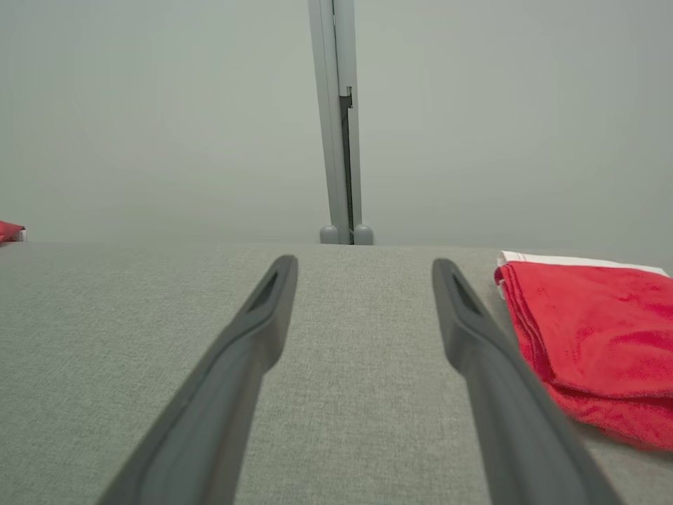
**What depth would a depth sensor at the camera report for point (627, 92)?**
48 centimetres

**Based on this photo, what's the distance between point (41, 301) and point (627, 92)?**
81 centimetres

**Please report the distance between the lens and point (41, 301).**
35 centimetres

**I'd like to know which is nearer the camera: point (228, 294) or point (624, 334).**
point (624, 334)

